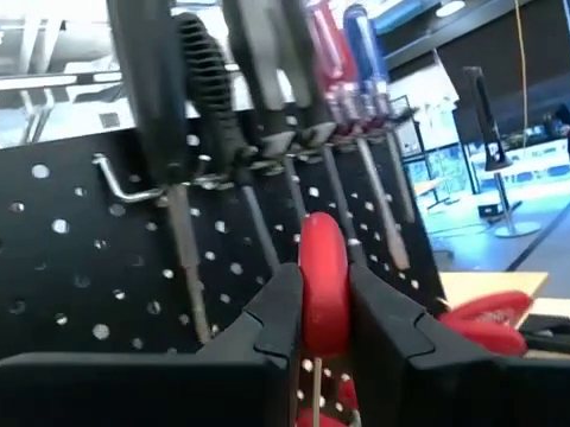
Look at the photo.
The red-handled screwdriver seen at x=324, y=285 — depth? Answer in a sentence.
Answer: The depth is 3.6 inches.
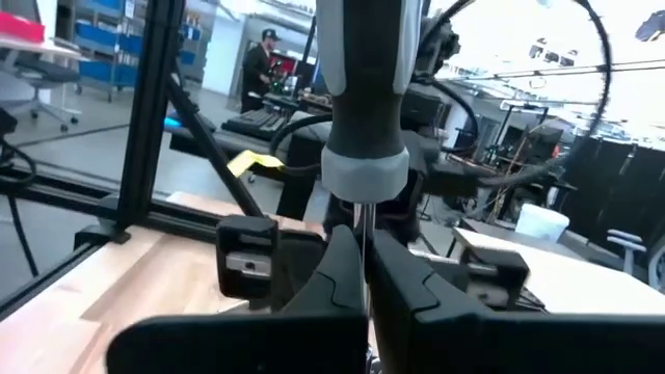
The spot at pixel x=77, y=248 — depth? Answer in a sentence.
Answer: The depth is 16.4 inches.
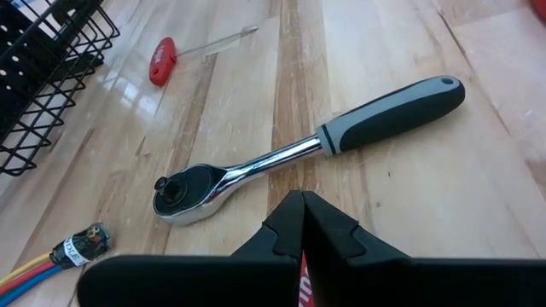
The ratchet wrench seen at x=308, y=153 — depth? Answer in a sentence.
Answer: The depth is 6.6 inches.
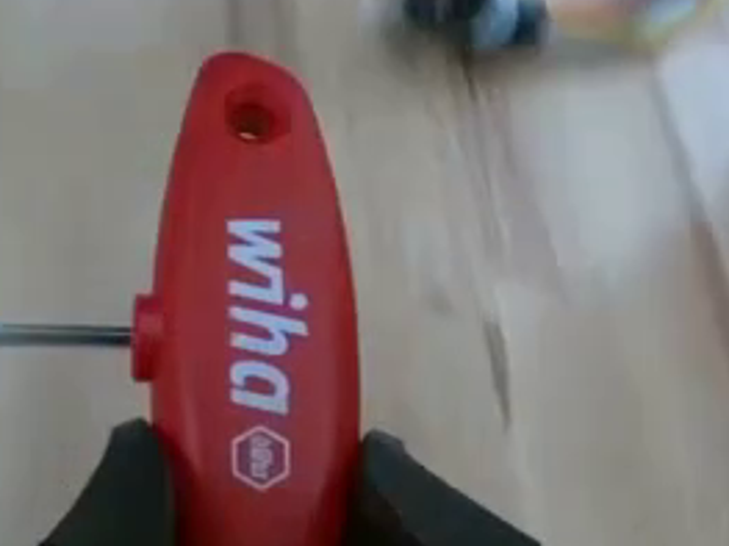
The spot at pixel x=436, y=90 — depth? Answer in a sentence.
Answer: The depth is 9.2 inches.
